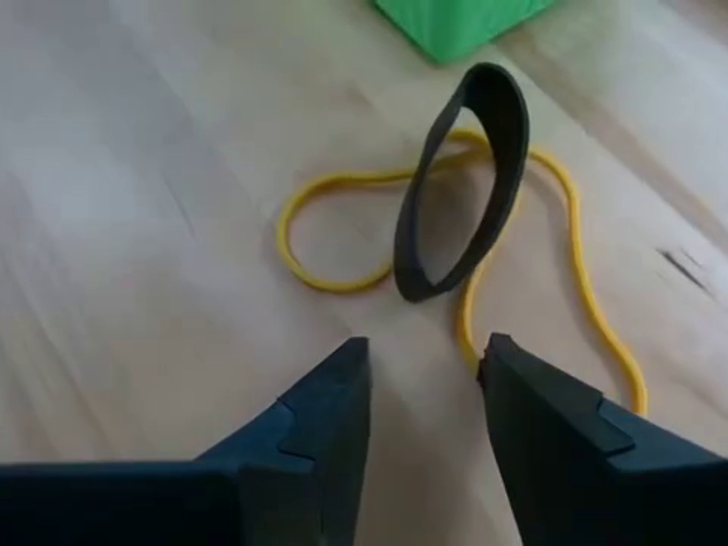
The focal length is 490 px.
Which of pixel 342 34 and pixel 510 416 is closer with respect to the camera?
pixel 510 416

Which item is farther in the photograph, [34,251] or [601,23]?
[601,23]

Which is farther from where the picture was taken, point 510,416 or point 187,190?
point 187,190

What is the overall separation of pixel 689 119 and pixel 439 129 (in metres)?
0.073

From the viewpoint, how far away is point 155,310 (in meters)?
0.109

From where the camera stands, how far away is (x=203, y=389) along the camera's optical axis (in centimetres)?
10.2

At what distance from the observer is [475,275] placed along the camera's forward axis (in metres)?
0.111

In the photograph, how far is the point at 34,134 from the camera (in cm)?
12.8

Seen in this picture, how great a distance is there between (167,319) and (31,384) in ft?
0.097

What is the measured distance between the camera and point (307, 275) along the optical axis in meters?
0.111

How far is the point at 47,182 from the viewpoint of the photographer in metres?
0.122

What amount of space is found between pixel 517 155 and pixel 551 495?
0.070 m

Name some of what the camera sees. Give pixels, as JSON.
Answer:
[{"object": "wide black rubber band", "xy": [460, 182]}, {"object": "thin yellow rubber band", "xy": [346, 228]}]

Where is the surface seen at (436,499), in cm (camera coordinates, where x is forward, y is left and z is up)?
(9.4, -1.4, -4.4)

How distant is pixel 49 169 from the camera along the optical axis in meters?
0.123

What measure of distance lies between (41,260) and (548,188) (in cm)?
12.1

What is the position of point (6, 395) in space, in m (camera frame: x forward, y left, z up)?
(0.103, 0.073, -0.025)

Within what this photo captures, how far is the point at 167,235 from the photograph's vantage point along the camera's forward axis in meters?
0.116
